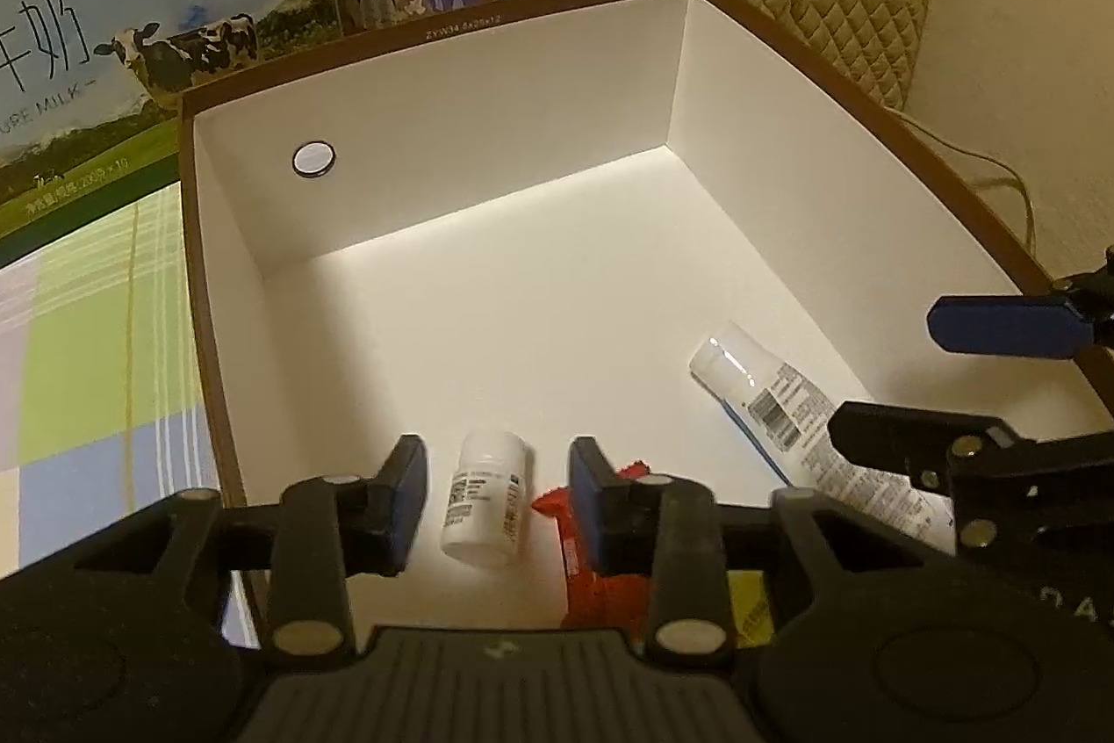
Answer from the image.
In image terms, the vertical direction the small white bottle at pixel [485, 512] must move to reach the white box at pixel [564, 183] is up.
Carrying the white tube at pixel [779, 409] to the small white bottle at pixel [485, 512] means a horizontal move to the left in the frame.
Horizontal move in the image needed to bring the white tube at pixel [779, 409] to the white box at pixel [564, 183]: left.
With the small white bottle at pixel [485, 512] as reference, camera depth of the white box at pixel [564, 183]: farther.
Considering only the image's vertical axis, the way the white tube at pixel [779, 409] lies from the white box at pixel [564, 183] is down.
